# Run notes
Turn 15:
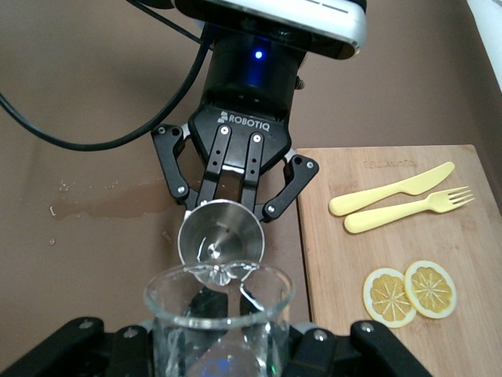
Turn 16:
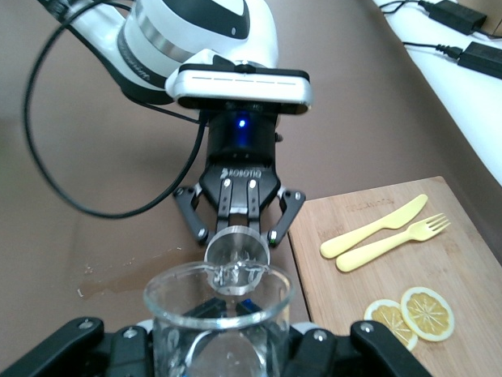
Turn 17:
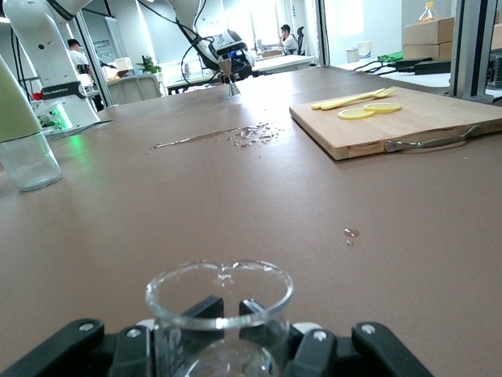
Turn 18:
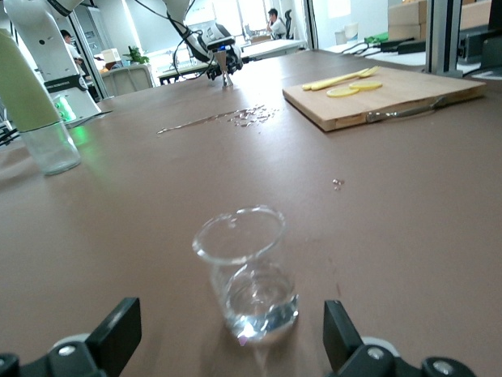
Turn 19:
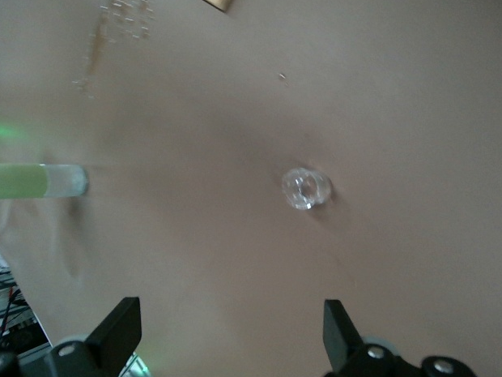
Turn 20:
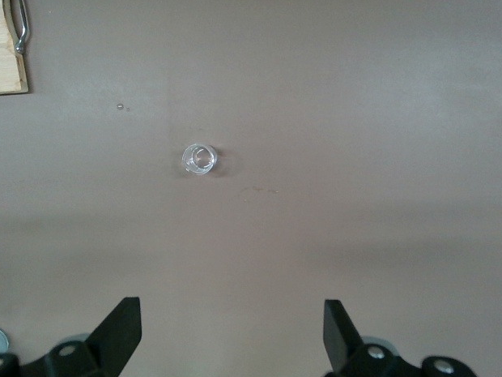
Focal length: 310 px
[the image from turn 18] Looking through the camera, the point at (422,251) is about 0.200 m away.
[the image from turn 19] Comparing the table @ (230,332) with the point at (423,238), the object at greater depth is the table @ (230,332).
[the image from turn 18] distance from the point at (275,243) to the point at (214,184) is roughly 0.159 m
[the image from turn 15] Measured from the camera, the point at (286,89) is 0.233 m away.
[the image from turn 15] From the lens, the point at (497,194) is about 0.392 m away.
